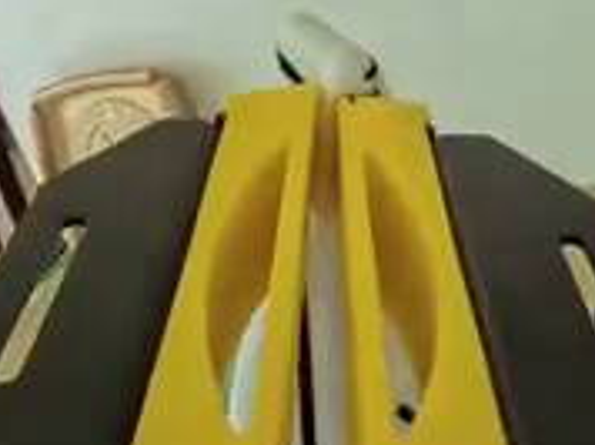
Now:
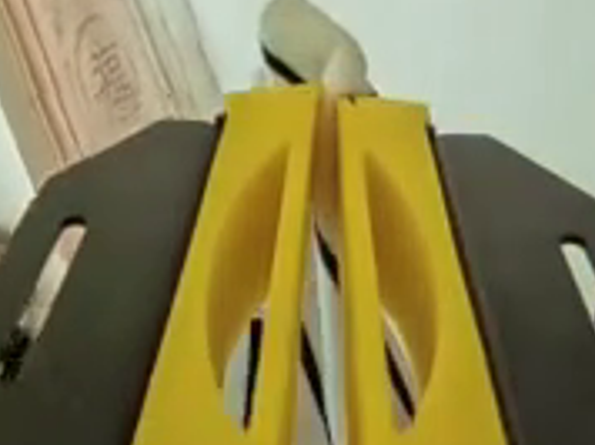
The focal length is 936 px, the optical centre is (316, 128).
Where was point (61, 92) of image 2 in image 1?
out of view
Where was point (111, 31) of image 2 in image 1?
out of view
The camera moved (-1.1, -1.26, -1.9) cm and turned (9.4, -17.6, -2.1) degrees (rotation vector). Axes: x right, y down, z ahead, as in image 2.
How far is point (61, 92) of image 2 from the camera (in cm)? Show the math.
Match in image 1: out of view, so can't triangulate
Depth ≈ 279.0 cm
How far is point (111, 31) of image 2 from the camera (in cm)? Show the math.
Match in image 1: out of view, so can't triangulate
Depth ≈ 251.4 cm
